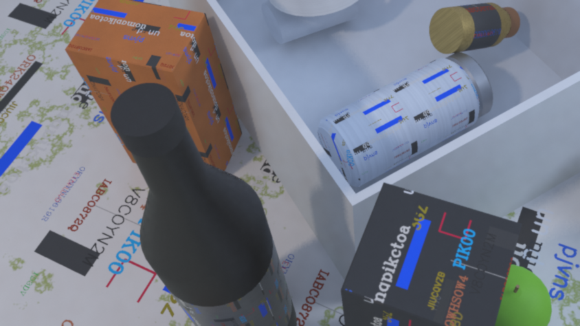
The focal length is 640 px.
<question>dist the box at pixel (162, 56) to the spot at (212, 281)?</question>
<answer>7.8 in</answer>
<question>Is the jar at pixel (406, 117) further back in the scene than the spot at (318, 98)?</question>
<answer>no</answer>
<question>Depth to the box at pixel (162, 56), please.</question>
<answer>18.9 in</answer>
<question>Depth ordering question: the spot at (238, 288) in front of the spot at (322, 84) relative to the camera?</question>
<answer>yes</answer>
